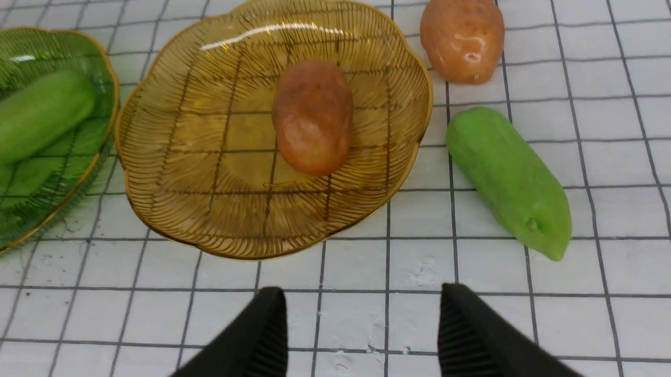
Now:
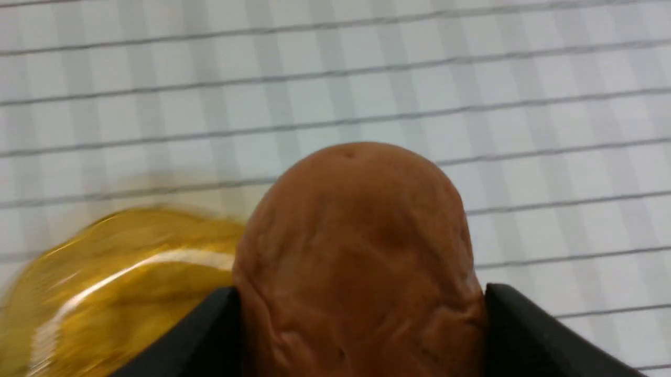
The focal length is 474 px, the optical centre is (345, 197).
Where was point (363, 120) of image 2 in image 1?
out of view
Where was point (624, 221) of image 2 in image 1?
[626, 37]
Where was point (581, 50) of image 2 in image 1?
out of view
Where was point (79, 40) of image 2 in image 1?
out of view
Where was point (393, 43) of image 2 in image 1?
out of view
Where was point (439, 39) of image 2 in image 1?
out of view
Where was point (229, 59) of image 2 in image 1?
out of view
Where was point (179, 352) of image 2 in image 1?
on the gripper
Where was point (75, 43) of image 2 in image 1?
out of view
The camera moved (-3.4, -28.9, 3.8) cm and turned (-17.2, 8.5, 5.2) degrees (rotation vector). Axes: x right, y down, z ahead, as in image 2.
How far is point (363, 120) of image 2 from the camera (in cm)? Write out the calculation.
Same point in image 1: out of view, so can't triangulate
Depth ≈ 35.0 cm
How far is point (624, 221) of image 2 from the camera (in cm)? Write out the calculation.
Same point in image 1: (626, 37)
Lens distortion: small
With the camera's turn undone = (626, 37) rotated by (17.2, -8.5, -5.2) degrees = (552, -150)
Shift in y = -150 − 221 = -371 px
Pixels from centre = -150 − 197 = -347 px
Depth = (focal length × move down − pixels from centre × move ahead) ÷ shift = (474 × (-28.9) − (-347) × 3.8) ÷ (-371) = (-13698.6 − (-1318.6)) ÷ (-371) = -12380 ÷ (-371) = 33.4 cm
